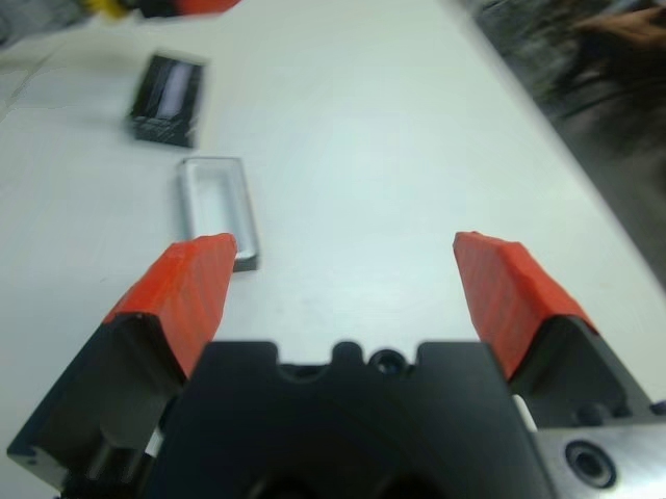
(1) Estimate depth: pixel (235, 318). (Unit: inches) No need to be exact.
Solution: 9 inches
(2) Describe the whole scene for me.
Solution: A gripper with two orange-red fingertips is held open over a white surface. Towards the left are a small pale rectangular item with a rim and a dark block, with part of something red, yellow and black at the top edge. Beyond the surface's edge at the upper right is a blurry, darker area with some brownish shapes.
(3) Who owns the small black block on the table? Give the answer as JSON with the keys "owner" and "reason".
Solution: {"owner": null, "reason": "The photo doesn't show who it belongs to"}
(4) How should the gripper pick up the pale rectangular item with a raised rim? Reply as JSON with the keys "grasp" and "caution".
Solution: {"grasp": "Open the fingers, line them up with its two long sides and close gently", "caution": "Keep clear of the dark block just beyond it and avoid pressing down on the table"}
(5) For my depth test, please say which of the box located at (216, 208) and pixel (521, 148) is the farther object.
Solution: Pixel (521, 148)
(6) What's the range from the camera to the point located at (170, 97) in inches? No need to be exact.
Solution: 11 inches
